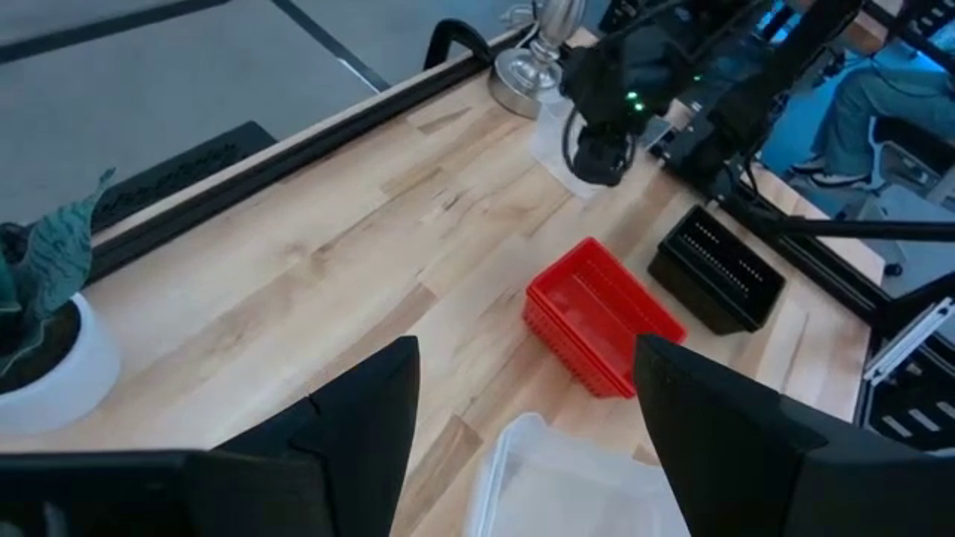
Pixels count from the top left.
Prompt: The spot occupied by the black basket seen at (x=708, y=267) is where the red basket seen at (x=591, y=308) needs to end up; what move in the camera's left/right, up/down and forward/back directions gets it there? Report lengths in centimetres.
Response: Right: 17 cm, up: 5 cm and forward: 5 cm

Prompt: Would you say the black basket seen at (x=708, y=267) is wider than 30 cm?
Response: No

